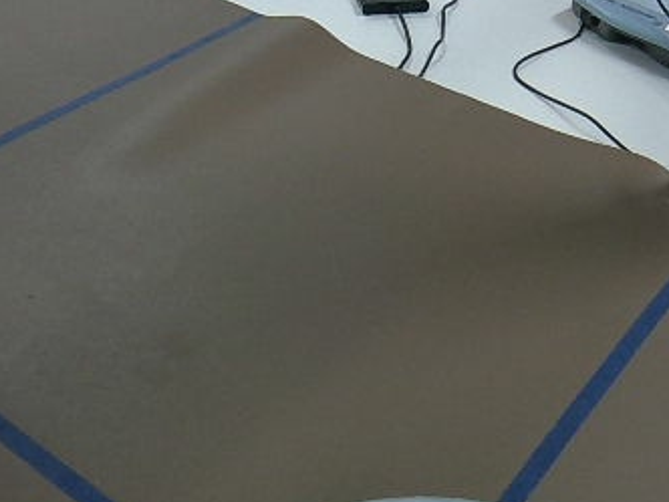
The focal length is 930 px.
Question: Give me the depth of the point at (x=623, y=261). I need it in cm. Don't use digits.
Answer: fifty-three centimetres

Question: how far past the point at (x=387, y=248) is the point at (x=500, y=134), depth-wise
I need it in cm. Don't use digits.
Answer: ten centimetres

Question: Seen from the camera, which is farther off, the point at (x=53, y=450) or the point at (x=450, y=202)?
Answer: the point at (x=450, y=202)

